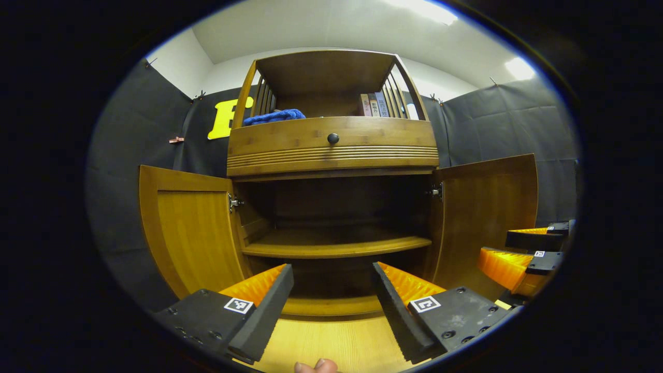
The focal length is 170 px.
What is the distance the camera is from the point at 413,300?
0.07 metres

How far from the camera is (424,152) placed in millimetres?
376

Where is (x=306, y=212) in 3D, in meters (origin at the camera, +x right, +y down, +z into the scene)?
(-0.115, 0.124, 0.747)

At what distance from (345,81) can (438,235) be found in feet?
2.75

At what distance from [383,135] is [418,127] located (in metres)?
0.12

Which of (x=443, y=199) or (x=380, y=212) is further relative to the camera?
(x=380, y=212)

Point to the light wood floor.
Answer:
(331, 344)

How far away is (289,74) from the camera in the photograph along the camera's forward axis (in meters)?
0.58

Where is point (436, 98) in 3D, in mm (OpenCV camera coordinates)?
(904, -878, 999)

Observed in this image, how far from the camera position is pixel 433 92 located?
1.00 meters

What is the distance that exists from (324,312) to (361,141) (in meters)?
0.63

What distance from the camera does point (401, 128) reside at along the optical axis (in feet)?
1.25

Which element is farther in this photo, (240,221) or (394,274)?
(240,221)

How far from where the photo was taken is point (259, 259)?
1.675ft

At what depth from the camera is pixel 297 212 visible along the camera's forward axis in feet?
2.45

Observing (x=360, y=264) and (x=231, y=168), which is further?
(x=360, y=264)

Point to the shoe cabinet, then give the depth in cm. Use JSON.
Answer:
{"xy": [331, 155], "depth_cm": 38.1}

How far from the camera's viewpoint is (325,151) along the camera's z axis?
0.38 meters

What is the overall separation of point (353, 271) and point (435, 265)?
1.596 feet
